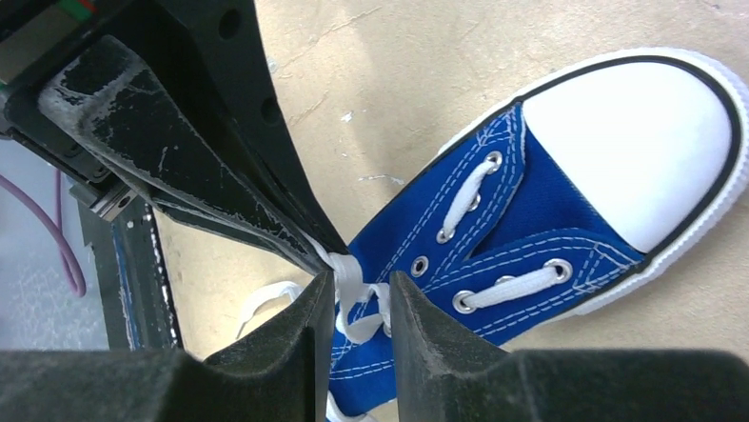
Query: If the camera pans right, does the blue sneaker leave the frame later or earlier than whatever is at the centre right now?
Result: later
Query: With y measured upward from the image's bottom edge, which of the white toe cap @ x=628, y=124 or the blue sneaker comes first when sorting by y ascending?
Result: the blue sneaker
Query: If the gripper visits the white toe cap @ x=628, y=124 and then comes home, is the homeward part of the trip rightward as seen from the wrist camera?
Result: no
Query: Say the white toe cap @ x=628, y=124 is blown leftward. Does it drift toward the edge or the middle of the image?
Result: the middle
